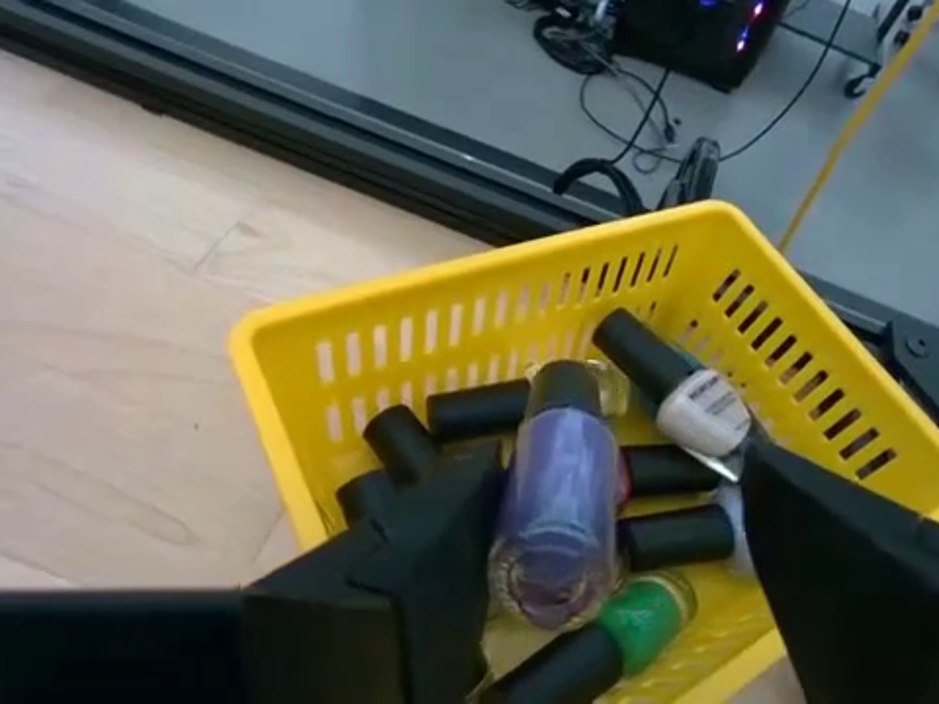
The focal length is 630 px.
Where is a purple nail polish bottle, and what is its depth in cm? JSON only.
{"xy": [550, 560], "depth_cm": 8.8}
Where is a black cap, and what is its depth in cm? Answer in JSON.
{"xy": [642, 354], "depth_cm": 19.3}
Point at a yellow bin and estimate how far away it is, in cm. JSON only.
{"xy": [343, 352], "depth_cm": 15.4}
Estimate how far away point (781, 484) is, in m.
0.088
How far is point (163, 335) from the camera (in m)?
0.192
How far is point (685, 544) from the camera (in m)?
0.172
